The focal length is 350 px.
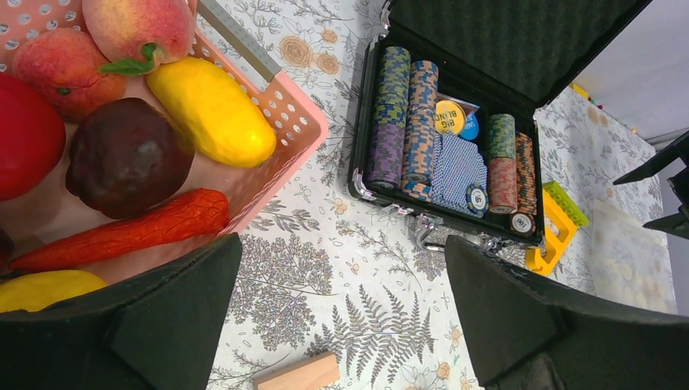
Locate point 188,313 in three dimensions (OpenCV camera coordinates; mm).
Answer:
(-46, 34, 102)

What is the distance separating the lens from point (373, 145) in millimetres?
376

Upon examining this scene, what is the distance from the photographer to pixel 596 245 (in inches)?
23.73

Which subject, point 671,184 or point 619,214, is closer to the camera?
point 671,184

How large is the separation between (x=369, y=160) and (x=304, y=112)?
10.4cm

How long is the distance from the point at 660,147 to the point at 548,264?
590 millimetres

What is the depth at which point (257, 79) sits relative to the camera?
1.206 ft

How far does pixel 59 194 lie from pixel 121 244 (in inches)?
2.54

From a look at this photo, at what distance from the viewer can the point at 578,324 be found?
2.54 inches

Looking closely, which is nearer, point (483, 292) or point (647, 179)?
point (483, 292)

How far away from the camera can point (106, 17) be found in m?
0.228

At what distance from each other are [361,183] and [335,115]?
0.319 ft

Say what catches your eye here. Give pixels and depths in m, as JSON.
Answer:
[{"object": "dark plum-like fruit", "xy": [125, 158], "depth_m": 0.229}, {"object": "long red chilli", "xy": [130, 231], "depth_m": 0.257}, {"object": "open poker chip case", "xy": [456, 155], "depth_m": 0.443}, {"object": "pink lattice basket", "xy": [294, 115], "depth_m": 0.302}, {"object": "yellow fruit", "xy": [212, 110], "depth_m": 0.280}]

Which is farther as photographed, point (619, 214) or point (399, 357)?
point (619, 214)

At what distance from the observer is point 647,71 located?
651 mm

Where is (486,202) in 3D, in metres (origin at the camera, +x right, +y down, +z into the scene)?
(0.180, 0.005, 0.449)

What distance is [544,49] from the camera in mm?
475

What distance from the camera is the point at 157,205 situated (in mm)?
275
